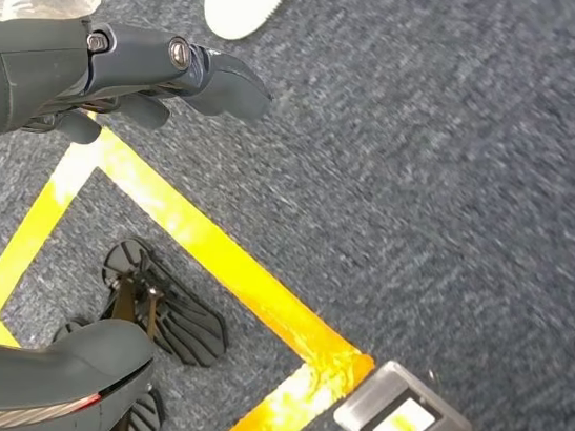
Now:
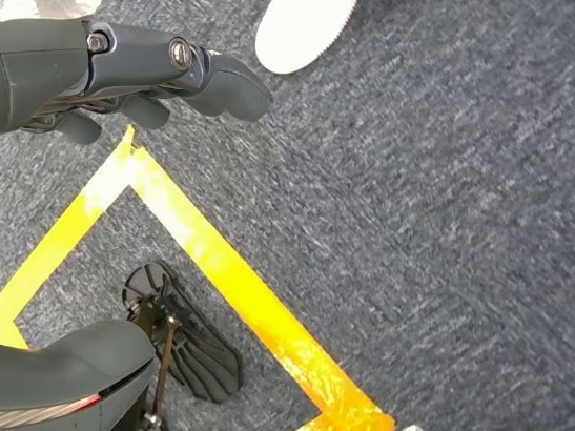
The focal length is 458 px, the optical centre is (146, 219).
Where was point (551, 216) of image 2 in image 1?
[496, 148]
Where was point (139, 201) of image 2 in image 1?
[108, 181]
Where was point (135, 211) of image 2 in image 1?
[105, 192]
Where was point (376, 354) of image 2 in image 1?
[350, 299]
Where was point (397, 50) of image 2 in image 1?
[341, 5]
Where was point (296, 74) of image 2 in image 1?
[248, 38]
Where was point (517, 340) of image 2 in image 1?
[476, 267]
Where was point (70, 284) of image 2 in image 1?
[50, 271]
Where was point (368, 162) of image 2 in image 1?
[324, 116]
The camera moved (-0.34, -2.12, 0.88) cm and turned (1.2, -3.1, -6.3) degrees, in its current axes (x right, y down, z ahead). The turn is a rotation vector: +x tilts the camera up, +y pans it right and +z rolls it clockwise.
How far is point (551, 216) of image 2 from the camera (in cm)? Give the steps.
Match in image 1: (496, 148)
Lens distortion: too large to triangulate
Depth ≈ 47.9 cm
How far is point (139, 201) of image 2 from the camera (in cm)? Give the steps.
Match in image 1: (108, 181)
Lens distortion: small
Without the rotation = (108, 181) rotated by (-1.2, 3.1, 6.3) degrees = (137, 188)
Parallax in y = 188 - 201 = -13 px
Pixels from centre = 188 - 219 = -31 px
Depth = (focal length · move down - pixels from centre · move ahead) / parallax = (458 · (-2.12) - (-31) · 0.88) / (-13) = (-970.96 - (-27.28)) / (-13) = -943.68 / (-13) = 72.6 cm
